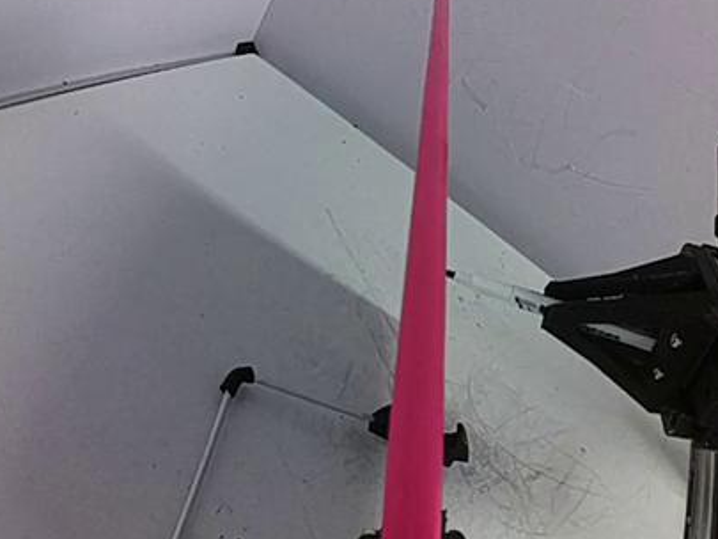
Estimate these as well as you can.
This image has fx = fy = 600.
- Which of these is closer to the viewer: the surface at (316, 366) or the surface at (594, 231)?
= surface at (316, 366)
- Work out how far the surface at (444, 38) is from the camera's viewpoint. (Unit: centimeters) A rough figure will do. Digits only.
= 21
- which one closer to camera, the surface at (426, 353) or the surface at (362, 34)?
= surface at (426, 353)
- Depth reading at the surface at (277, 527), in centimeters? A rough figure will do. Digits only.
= 33
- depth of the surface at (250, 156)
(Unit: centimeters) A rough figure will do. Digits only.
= 58
